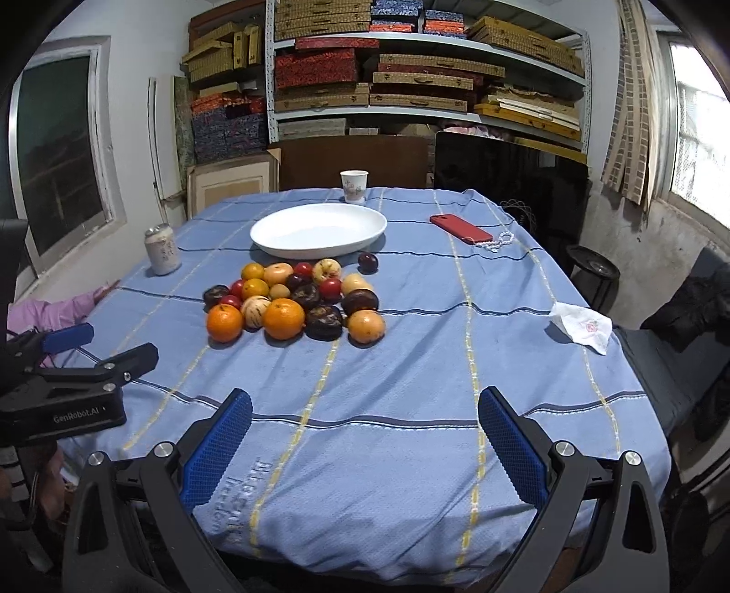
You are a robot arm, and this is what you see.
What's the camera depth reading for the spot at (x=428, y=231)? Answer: It's 56.0 cm away.
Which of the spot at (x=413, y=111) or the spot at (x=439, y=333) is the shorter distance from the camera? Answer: The closer one is the spot at (x=439, y=333).
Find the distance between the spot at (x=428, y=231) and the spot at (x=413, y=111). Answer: My estimate is 111.3 cm.
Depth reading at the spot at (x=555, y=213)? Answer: The depth is 131.8 cm.
